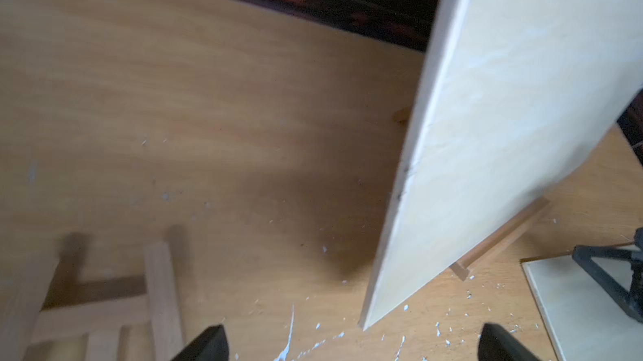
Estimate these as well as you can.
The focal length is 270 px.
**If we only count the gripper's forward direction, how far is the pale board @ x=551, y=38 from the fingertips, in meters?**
That'd be 0.082 m.

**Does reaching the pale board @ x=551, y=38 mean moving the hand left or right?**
I'm going with right.

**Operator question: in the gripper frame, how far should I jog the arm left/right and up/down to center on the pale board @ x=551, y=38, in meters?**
Shift 0.096 m to the right and 0.088 m up.

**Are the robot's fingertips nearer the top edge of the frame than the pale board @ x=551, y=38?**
No.

